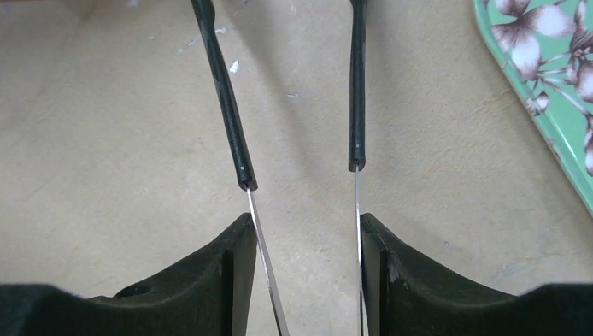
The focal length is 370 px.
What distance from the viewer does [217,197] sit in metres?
0.219

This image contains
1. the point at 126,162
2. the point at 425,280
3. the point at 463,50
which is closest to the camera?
the point at 425,280

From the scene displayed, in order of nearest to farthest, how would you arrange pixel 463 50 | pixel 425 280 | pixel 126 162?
pixel 425 280 → pixel 463 50 → pixel 126 162

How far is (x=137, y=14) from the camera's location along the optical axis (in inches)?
8.59

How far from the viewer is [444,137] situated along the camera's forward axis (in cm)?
19.2

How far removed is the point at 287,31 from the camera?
20.3cm

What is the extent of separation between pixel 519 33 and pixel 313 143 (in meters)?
0.117

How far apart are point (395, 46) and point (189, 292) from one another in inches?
6.57

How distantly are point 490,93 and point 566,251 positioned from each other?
0.093 m

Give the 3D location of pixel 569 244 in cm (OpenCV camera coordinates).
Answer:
(14.4, 4.0, 18.5)

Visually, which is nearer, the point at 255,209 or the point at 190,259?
the point at 190,259

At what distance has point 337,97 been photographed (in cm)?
20.1

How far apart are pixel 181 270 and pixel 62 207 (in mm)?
194

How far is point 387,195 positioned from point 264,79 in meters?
0.093

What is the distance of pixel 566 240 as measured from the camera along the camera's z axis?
185 mm

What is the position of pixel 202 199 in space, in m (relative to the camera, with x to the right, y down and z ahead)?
(-0.055, 0.019, 0.221)

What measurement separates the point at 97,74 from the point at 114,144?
0.138 feet

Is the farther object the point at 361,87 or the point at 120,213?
the point at 120,213

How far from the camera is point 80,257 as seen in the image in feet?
0.788

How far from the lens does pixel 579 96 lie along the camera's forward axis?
17.5 centimetres

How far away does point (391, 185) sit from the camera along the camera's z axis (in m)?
0.200

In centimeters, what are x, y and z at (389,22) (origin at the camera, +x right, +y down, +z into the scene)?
(4.9, -7.6, 19.3)
